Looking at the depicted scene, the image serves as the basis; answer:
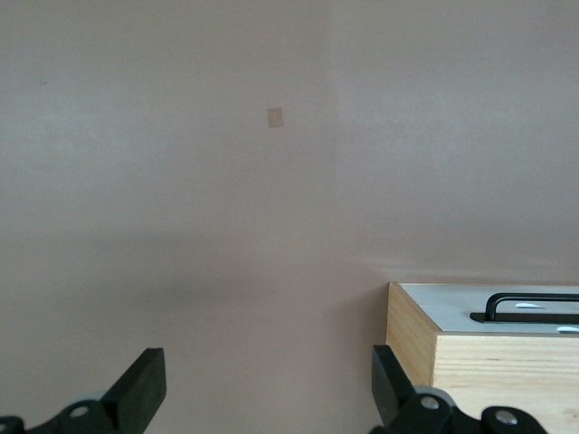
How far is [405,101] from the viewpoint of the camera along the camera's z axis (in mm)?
564

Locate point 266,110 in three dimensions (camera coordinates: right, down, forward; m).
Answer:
(-0.042, -0.178, 0.567)

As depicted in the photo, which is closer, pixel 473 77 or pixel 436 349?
pixel 436 349

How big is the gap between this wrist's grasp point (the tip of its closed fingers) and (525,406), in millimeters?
408

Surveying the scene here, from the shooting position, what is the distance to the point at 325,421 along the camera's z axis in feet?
2.094

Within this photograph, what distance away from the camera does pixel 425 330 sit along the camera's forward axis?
1.417ft

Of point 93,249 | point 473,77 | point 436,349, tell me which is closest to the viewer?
point 436,349

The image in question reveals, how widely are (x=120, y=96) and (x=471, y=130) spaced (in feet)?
1.885

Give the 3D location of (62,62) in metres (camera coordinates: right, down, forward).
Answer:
(-0.370, -0.255, 0.560)

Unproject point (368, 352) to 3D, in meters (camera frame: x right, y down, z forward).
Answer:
(0.135, 0.233, 0.620)

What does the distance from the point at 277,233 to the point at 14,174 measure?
0.452m

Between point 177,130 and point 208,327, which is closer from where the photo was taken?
point 177,130

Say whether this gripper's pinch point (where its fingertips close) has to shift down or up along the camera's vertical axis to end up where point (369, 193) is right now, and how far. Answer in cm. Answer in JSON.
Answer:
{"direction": "up", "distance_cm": 10.9}

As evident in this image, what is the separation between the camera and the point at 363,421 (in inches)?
25.12

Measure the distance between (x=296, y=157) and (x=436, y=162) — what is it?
0.759 feet

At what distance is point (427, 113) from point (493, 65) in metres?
0.127

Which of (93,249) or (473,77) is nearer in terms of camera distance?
(473,77)

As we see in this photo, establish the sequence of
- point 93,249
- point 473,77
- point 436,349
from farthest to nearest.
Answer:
point 93,249 > point 473,77 > point 436,349

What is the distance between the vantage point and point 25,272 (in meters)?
0.604

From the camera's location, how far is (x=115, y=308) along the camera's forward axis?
0.611 metres

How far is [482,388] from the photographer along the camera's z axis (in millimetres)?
408

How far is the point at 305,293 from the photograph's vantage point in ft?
1.987

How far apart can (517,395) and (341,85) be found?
487mm

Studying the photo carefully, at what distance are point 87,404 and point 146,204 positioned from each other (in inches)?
20.46

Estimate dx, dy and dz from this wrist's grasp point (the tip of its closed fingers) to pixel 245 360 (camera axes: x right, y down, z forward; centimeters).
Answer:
(-7.3, 18.6, 45.8)

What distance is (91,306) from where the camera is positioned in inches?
24.05

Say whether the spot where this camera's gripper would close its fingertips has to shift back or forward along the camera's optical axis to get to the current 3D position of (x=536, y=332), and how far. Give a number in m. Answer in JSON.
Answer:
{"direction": "forward", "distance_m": 0.250}
